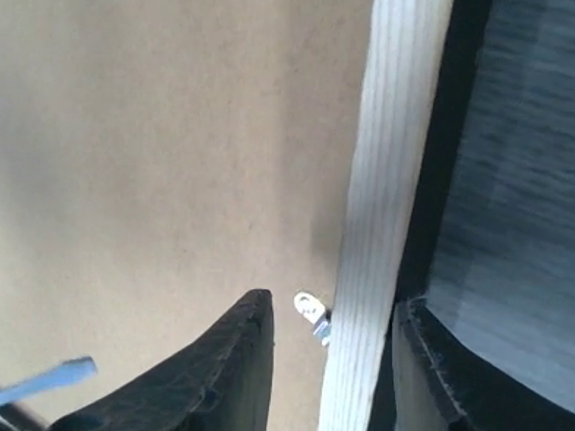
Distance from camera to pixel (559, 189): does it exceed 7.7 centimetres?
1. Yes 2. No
1
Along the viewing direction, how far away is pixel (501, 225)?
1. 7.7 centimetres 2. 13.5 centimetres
2
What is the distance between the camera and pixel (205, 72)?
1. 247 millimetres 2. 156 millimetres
2
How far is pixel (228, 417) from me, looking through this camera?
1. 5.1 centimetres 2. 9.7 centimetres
2
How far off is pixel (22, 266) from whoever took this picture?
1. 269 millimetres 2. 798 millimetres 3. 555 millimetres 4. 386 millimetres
1
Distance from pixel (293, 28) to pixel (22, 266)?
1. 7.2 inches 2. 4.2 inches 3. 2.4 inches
1
